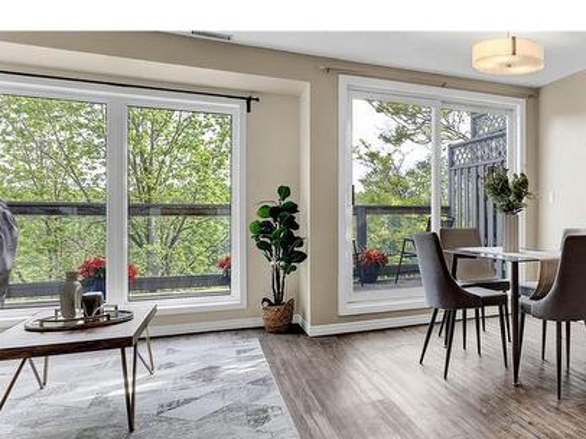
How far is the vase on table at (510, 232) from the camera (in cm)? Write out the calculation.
Edges: (510, 213), (510, 252)
True size ≈ 29.8 cm
Size in the image = 252 - 213 = 39 px
Focal length ≈ 420 px
Depth = focal length * true size / size in the image = 420 * 29.8 / 39 = 320.9 cm
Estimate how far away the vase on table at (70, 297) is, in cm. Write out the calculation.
Edges: (74, 270), (67, 318)
True size ≈ 27.2 cm
Size in the image = sqrt((74 - 67)^2 + (318 - 270)^2) = 49 px
Depth = focal length * true size / size in the image = 420 * 27.2 / 49 = 233.1 cm
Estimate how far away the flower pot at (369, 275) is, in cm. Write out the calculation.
Edges: (358, 269), (381, 269)
True size ≈ 23.8 cm
Size in the image = 381 - 358 = 23 px
Depth = focal length * true size / size in the image = 420 * 23.8 / 23 = 434.6 cm
